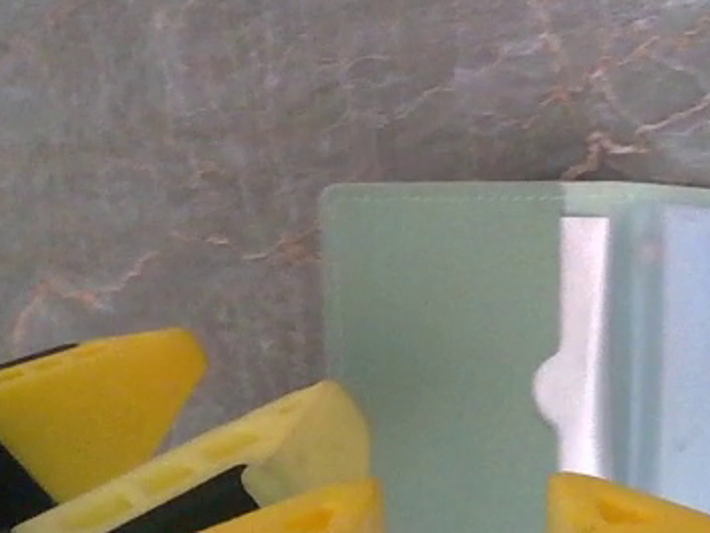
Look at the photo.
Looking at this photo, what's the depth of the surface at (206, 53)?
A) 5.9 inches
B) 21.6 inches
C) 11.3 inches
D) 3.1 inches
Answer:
C
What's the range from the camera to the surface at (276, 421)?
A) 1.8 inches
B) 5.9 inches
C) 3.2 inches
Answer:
B
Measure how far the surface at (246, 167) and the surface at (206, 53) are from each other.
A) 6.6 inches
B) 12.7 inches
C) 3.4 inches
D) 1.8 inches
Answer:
D
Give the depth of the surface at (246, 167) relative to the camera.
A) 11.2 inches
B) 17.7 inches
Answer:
A
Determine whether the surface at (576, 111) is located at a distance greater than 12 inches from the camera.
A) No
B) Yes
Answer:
A
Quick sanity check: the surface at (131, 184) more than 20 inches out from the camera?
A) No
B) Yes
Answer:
A
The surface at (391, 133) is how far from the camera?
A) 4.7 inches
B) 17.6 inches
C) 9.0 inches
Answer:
C
